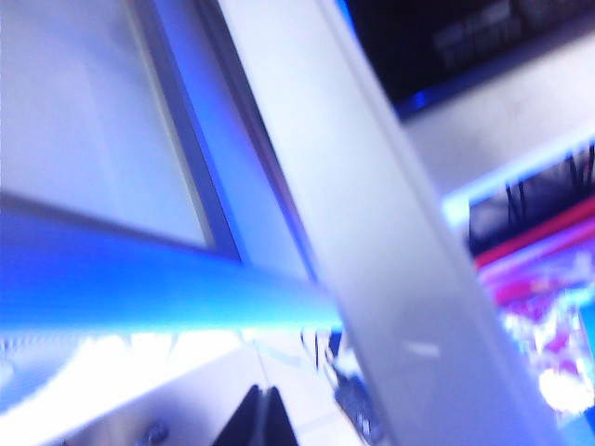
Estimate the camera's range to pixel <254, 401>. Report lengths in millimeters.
roughly 86 mm
